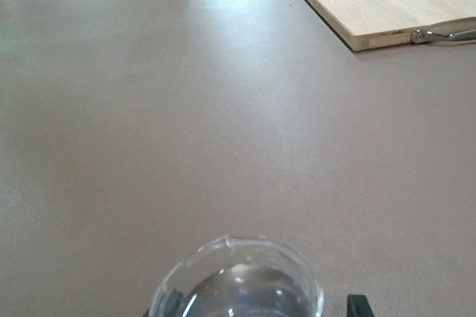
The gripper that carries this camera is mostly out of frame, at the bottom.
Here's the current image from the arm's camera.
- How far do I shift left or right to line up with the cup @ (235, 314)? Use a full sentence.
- The lateral offset of the cup @ (235, 314) from the gripper fingertips is 0.4 inches left.
